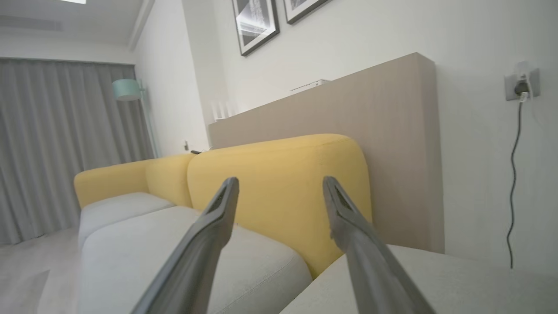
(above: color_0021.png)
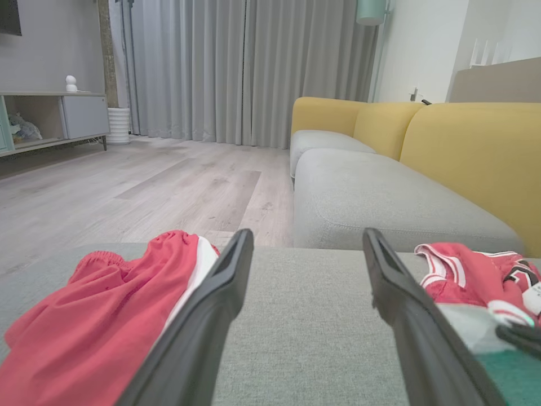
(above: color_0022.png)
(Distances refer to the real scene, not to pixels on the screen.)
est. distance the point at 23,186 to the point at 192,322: 212 centimetres
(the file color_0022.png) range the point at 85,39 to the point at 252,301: 347 centimetres
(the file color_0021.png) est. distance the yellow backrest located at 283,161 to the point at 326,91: 40 centimetres
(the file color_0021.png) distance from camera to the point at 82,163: 259 centimetres
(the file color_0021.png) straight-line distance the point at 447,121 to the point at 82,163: 361 centimetres
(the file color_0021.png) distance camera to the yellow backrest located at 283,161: 73 centimetres
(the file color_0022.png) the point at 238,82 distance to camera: 346 centimetres
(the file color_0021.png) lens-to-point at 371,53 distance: 98 centimetres
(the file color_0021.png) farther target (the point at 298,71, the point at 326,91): the point at 298,71
